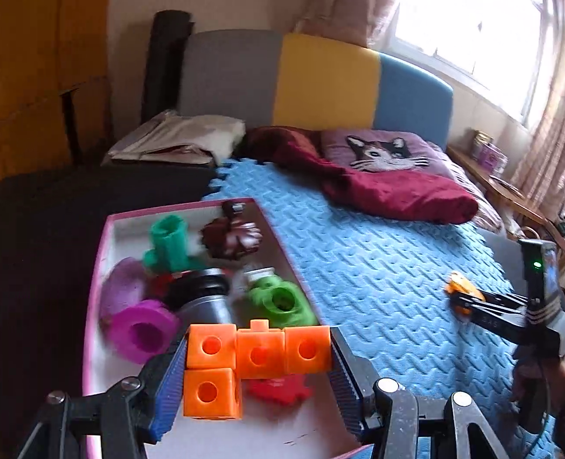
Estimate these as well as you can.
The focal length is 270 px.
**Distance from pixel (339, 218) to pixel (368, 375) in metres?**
0.329 meters

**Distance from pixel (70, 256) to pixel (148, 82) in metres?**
0.965 meters

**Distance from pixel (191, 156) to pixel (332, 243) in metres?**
0.376 meters

